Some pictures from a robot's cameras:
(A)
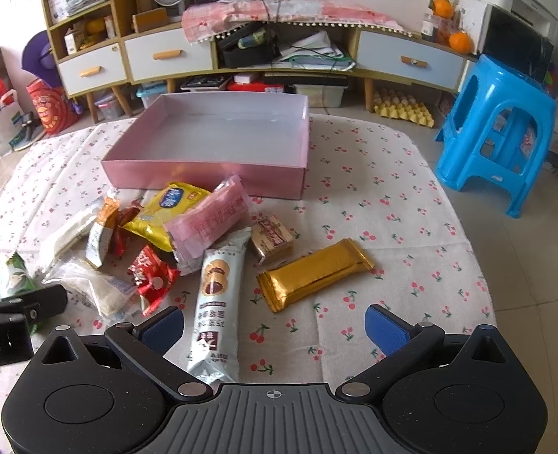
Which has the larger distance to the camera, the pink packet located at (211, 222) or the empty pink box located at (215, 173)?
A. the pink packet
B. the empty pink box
B
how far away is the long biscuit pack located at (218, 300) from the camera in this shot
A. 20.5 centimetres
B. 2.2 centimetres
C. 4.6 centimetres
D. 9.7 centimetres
A
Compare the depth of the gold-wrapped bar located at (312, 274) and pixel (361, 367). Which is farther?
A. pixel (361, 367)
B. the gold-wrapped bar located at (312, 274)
B
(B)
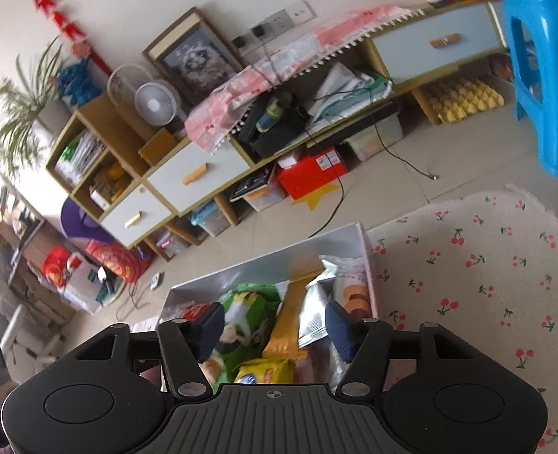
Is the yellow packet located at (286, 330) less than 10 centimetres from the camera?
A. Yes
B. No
B
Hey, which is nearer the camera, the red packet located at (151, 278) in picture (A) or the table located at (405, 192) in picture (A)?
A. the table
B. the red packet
B
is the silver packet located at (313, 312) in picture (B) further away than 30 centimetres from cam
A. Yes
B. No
B
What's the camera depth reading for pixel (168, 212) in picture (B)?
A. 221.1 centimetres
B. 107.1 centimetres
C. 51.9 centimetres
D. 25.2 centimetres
B
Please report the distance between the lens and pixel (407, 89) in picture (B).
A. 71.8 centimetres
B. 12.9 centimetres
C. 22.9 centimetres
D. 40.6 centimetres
A
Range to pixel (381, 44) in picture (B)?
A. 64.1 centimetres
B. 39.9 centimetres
A
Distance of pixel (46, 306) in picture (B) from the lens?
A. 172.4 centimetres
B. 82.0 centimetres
A
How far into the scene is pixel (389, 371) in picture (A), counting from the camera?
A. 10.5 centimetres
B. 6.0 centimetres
B
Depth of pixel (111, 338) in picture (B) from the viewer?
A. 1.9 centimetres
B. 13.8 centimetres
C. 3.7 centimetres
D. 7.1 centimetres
D
